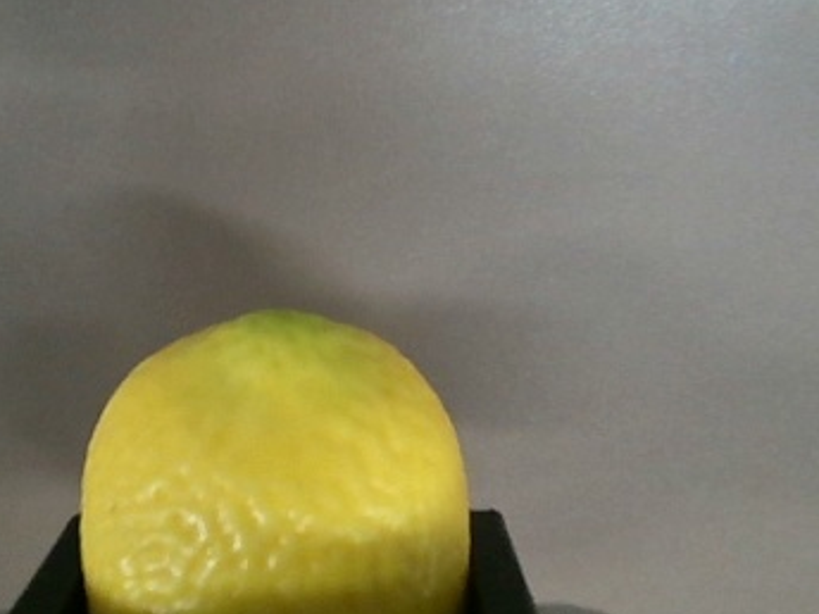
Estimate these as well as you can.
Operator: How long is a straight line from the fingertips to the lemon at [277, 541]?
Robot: 0.046 meters.
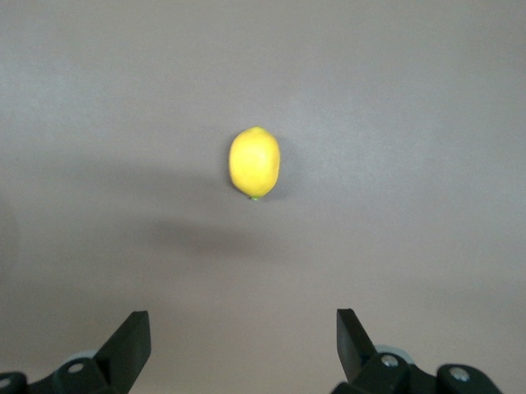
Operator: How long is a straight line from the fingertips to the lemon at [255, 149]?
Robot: 0.235 meters.
